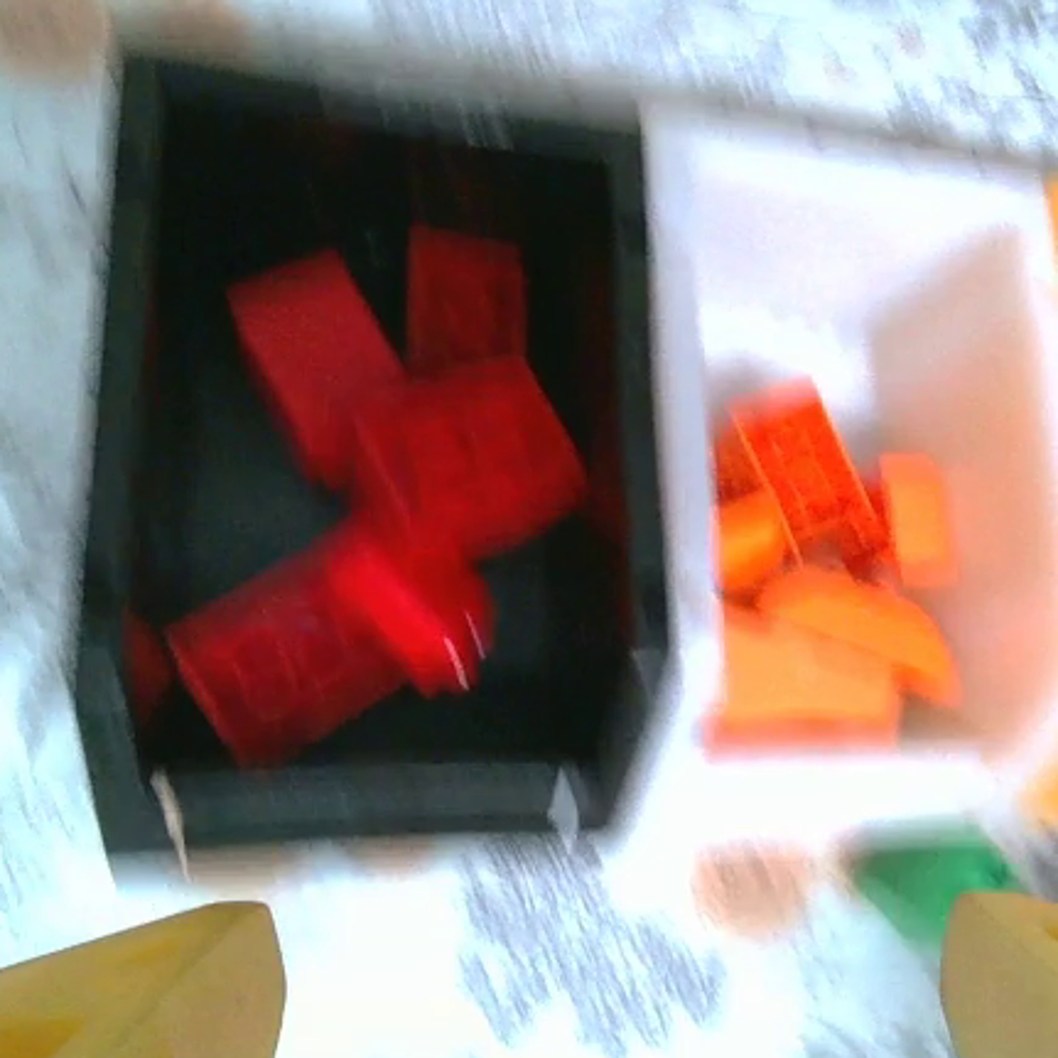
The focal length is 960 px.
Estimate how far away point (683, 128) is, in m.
0.24
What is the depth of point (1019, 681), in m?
0.26
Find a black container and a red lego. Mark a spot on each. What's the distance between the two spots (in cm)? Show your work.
Black container: pixel (246, 173), depth ≈ 24.0 cm
Red lego: pixel (322, 357), depth ≈ 24.6 cm
Gap in the image plane ≈ 4.9 cm
Depth gap = 24.6 - 24.0 = 0.6 cm
Distance = √(gap in the image plane² + depth gap²) = √(4.9² + 0.6²) = 4.9 cm
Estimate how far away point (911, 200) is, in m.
0.26
